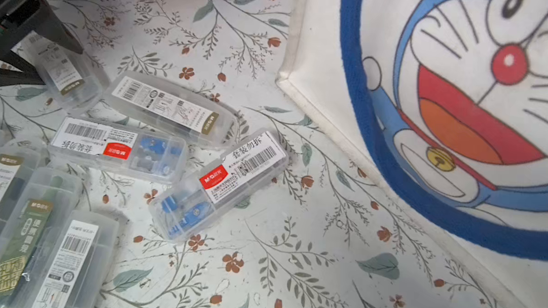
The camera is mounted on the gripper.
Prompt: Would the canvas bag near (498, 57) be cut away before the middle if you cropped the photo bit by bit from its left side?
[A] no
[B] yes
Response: [A] no

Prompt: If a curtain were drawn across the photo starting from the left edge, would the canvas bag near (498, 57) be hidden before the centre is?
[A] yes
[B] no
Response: [B] no

